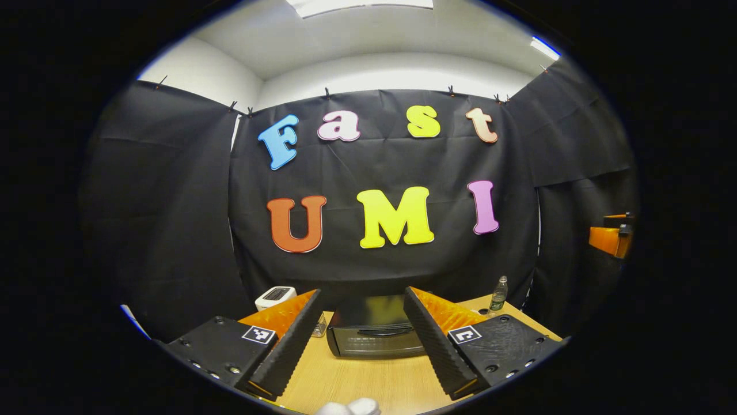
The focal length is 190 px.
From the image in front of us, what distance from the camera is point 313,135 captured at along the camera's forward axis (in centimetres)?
84.9

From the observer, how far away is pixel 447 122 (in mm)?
825

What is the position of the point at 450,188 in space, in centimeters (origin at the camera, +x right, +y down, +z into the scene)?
(39.6, -13.0, 79.3)

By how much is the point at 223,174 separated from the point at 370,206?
835 millimetres

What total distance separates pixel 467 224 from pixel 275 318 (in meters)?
0.86

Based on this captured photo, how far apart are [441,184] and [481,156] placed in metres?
0.31

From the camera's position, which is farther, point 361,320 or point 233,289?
point 233,289

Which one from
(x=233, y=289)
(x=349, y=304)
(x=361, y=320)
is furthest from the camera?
(x=233, y=289)

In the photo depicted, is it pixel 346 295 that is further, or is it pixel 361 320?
pixel 346 295

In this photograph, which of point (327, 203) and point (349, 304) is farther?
point (327, 203)

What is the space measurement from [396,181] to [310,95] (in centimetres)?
93.4

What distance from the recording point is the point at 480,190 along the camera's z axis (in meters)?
0.76

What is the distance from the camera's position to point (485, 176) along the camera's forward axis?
76.5 centimetres

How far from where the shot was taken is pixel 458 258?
74.8cm

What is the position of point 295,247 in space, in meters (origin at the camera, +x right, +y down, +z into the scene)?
(-0.333, 0.187, 0.809)

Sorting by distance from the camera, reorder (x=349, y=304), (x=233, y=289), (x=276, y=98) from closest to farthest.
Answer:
(x=349, y=304) → (x=233, y=289) → (x=276, y=98)

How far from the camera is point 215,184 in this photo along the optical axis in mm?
719

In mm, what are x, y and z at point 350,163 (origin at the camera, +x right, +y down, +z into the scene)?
(-72, -258, 832)

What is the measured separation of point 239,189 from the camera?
824 mm

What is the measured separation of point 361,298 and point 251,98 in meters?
1.68

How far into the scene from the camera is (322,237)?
0.81 m

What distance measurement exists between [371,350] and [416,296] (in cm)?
41.8

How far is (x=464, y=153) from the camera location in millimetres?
787
